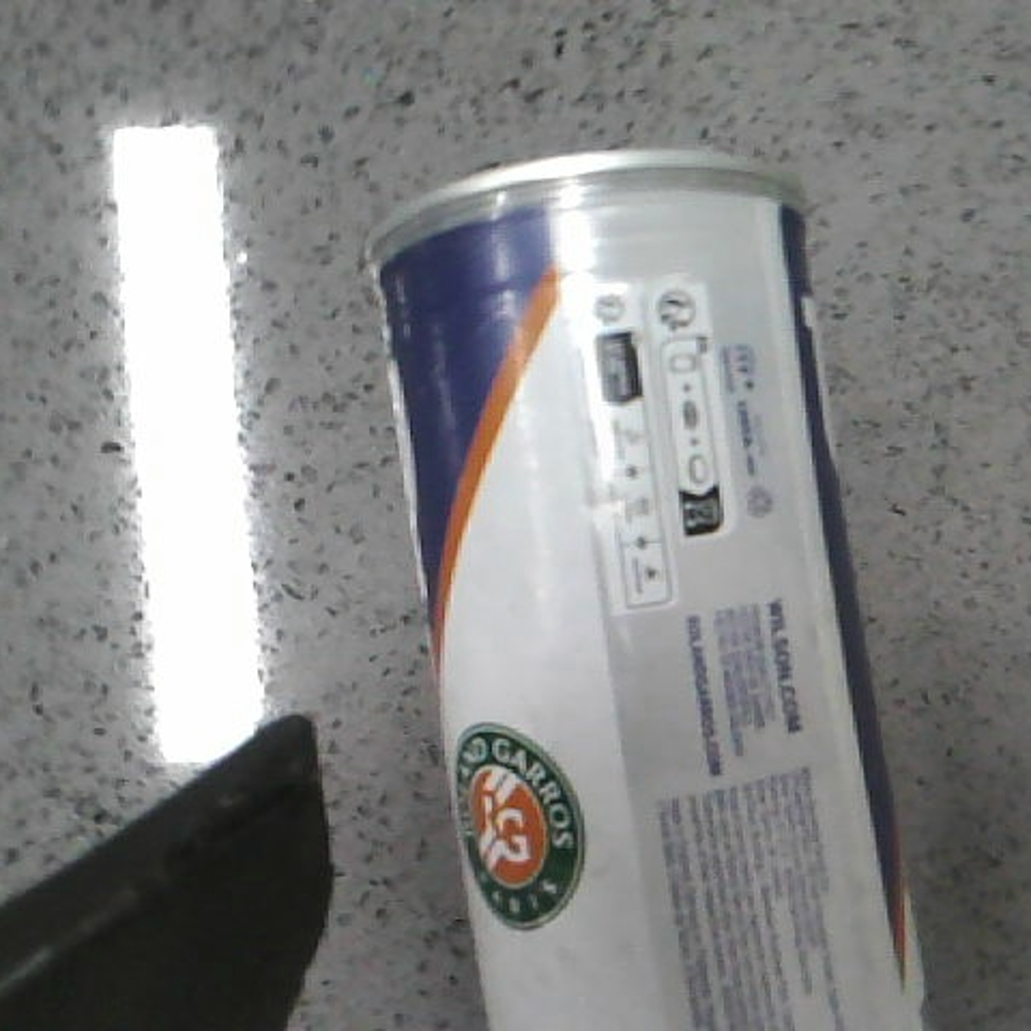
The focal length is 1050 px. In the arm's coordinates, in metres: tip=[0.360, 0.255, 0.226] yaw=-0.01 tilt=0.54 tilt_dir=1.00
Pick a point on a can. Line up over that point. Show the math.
Can: pixel (660, 643)
Where the gripper would land: (625, 740)
Offset right in the picture ≈ 0.005 m
Offset up in the picture ≈ 0.013 m
Picture right, in the arm's axes = (cos(yaw), sin(yaw)) = (cos(-0.01), sin(-0.01)) = (1.000, -0.010)
Picture up, in the arm's axes = (-sin(yaw), cos(yaw)) = (0.010, 1.000)
Move = offset right * picture right + offset up * picture up = 0.005 * (1.000, -0.010) + 0.013 * (0.010, 1.000) = (0.005, 0.013) m
New position = tip + move = (0.360, 0.255) + (0.005, 0.013) = (0.365, 0.268) m
Distance to move = sqrt(0.005^2 + 0.013^2) = 0.014 m
Lined up before the move (within 0.02 m)? 0.014 < 0.02, so yes
